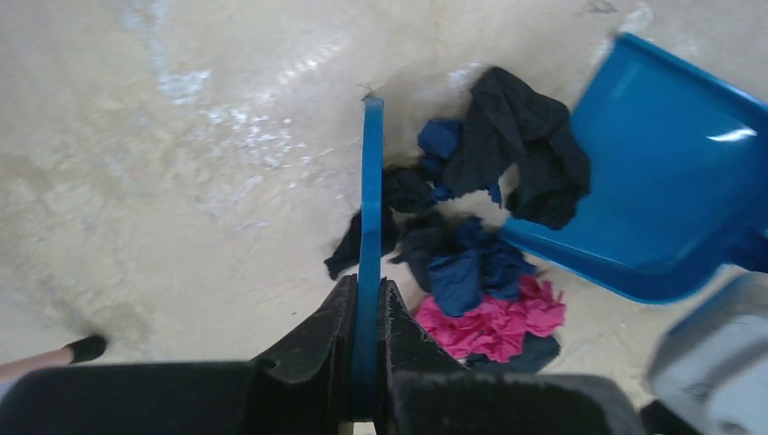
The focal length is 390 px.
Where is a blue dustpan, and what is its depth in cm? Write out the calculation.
Pixel: (670, 221)
Endpoints: (614, 290), (721, 81)
Apparent size = √((721 - 614)² + (290 - 81)²) = 235 px
Actual size ≈ 12.7 cm
Distance from the camera = focal length · actual size / apparent size = 390 · 12.7 / 235 = 21.1 cm
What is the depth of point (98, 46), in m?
0.209
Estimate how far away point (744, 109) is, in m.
0.196
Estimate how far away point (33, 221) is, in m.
0.274
